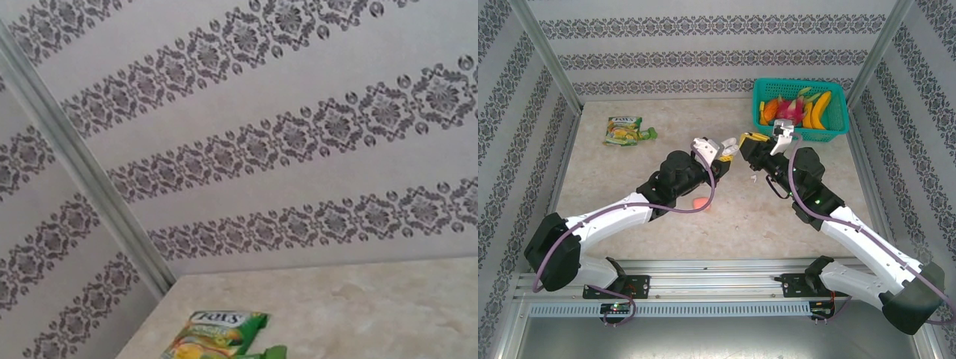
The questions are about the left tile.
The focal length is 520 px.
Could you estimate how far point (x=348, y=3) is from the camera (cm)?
It's 54.4 cm away.

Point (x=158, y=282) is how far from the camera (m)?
0.957 m, roughly.

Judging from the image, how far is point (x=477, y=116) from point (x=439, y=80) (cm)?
About 5.3 cm apart.

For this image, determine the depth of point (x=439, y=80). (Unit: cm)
Somewhere near 54.3 cm.

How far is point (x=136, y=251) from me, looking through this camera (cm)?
93.5 cm or so.

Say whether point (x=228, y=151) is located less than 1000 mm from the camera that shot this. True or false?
True.

